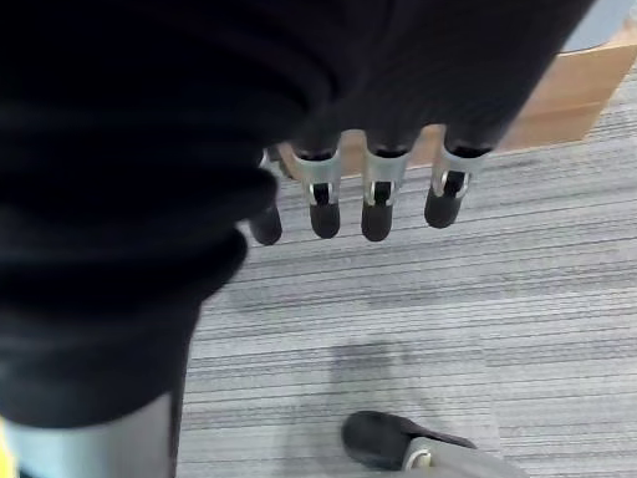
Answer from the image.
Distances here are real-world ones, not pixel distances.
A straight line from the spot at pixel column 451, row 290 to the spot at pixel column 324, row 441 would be 286 mm long.
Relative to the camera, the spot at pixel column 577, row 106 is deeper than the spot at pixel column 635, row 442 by 133 mm.
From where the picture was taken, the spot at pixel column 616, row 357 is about 507 mm away.
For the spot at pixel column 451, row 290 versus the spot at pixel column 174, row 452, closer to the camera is the spot at pixel column 174, row 452.
